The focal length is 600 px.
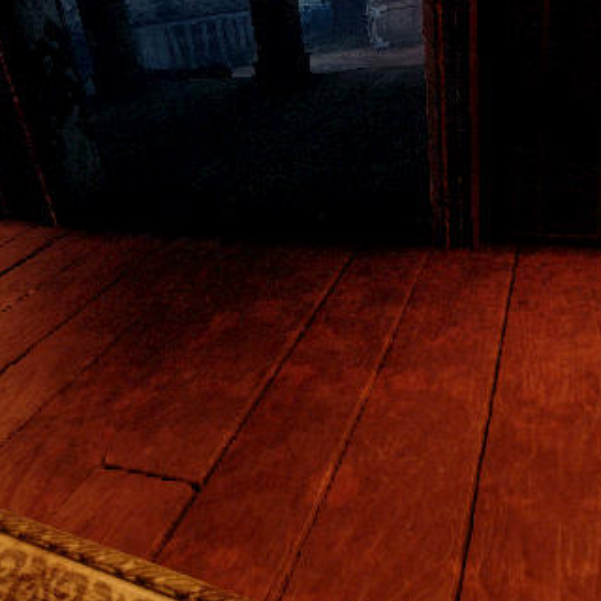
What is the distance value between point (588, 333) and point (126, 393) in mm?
1095

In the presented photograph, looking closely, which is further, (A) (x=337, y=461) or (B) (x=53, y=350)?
(B) (x=53, y=350)

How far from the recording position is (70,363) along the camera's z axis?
1.60 meters

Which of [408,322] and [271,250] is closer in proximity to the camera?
[408,322]

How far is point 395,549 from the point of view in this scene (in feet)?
3.33

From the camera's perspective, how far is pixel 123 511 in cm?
116

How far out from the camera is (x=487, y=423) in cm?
122

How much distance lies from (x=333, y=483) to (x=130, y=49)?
16.7ft

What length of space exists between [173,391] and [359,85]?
3302mm

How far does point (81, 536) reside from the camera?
1120 mm

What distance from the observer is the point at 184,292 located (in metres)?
1.86

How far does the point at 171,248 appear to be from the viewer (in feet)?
7.07

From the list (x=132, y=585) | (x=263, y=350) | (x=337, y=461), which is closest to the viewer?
(x=132, y=585)

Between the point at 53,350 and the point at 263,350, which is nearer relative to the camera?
the point at 263,350

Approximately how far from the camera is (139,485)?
120 centimetres

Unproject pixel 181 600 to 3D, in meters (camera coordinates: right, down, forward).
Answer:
(-0.18, 0.45, 0.97)

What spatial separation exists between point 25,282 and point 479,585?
1.73 m

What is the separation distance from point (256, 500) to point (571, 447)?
1.92 ft

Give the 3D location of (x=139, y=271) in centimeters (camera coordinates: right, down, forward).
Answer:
(-54, -11, 203)

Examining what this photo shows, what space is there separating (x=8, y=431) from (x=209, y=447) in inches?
19.4

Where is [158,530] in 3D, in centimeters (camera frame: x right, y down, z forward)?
(-25, 40, 111)

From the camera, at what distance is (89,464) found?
4.17 ft

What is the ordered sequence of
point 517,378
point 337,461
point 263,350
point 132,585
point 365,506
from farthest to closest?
1. point 263,350
2. point 517,378
3. point 337,461
4. point 365,506
5. point 132,585
